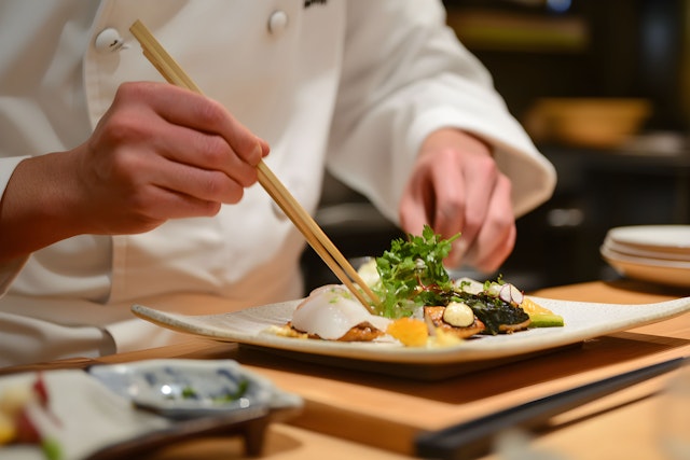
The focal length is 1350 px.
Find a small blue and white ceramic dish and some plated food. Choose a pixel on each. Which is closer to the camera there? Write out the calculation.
Small blue and white ceramic dish: pixel (194, 387), depth ≈ 61.2 cm
Plated food: pixel (415, 302), depth ≈ 81.1 cm
Depths: 61.2 < 81.1
Answer: small blue and white ceramic dish
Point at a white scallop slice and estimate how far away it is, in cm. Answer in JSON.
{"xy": [333, 314], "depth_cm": 75.6}
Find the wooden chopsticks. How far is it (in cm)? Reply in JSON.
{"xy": [265, 180], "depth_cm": 76.0}
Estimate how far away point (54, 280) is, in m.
0.898
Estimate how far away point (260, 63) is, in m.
0.975
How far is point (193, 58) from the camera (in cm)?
93.6
